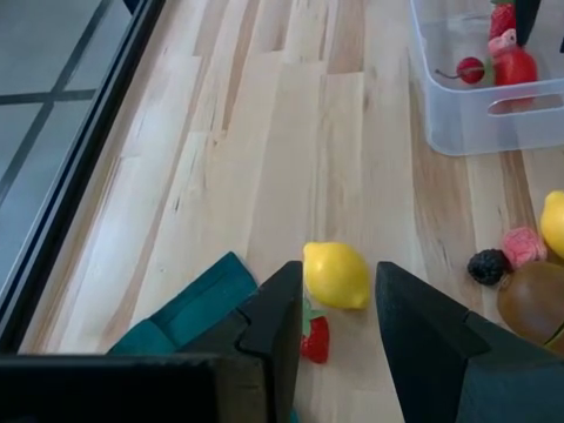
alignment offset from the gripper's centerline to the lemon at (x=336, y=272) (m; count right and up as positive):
[0.01, -0.07]
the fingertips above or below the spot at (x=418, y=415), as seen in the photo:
above
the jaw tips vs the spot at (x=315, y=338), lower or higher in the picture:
higher
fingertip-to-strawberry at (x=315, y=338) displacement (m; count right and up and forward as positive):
[-0.01, -0.11, 0.12]
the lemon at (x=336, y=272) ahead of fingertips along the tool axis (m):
0.14
